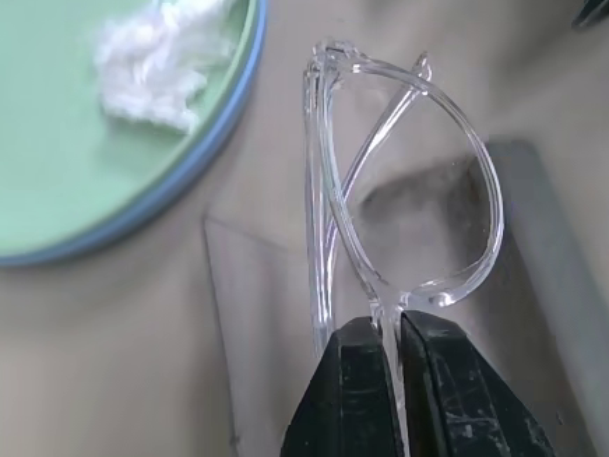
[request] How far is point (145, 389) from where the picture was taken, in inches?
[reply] 7.9 inches.
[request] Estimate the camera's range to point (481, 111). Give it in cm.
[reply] 20.0 centimetres.
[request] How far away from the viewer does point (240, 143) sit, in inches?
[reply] 9.1 inches.
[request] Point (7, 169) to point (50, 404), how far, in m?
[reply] 0.110 metres.
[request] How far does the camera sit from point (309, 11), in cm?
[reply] 24.4 centimetres.
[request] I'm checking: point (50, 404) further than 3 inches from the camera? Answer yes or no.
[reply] Yes.
